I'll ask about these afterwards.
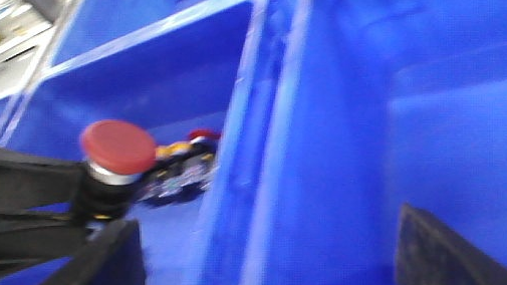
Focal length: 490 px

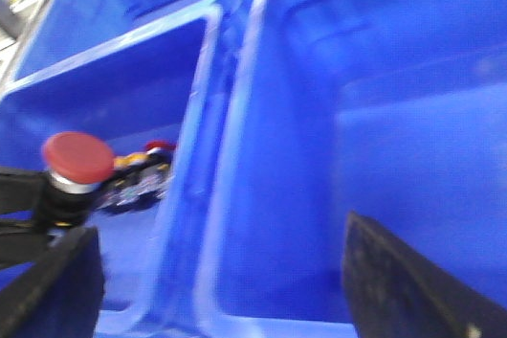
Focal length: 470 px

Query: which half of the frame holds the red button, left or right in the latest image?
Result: left
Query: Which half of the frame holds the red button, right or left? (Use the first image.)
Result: left
